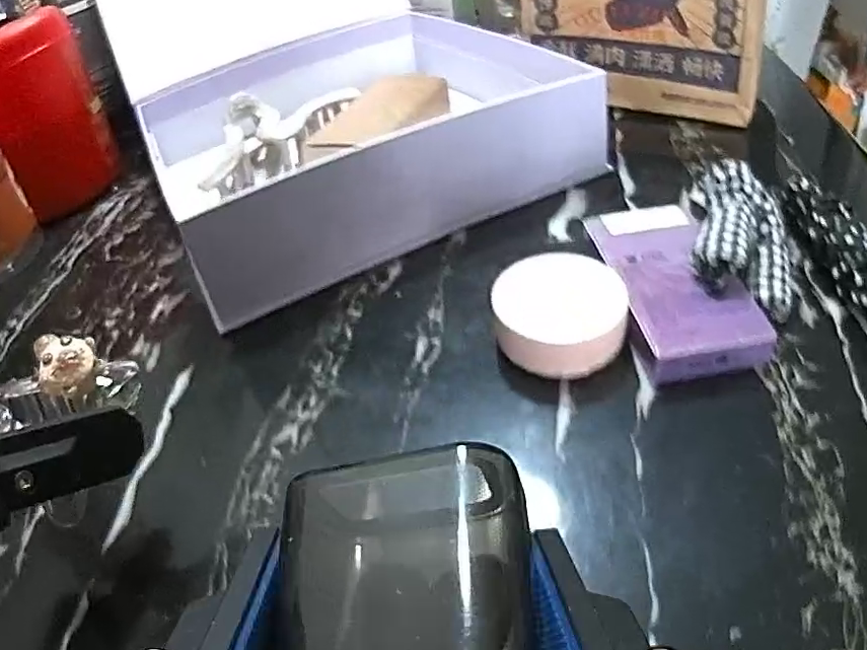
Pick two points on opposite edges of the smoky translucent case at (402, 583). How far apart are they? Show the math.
True span ~ 4.2 cm
Endpoints: (277, 590), (531, 576)
Span in the image = sqrt((531 - 277)**2 + (590 - 576)**2) = 254 px
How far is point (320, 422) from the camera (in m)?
0.226
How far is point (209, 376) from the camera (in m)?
0.254
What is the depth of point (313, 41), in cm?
40.8
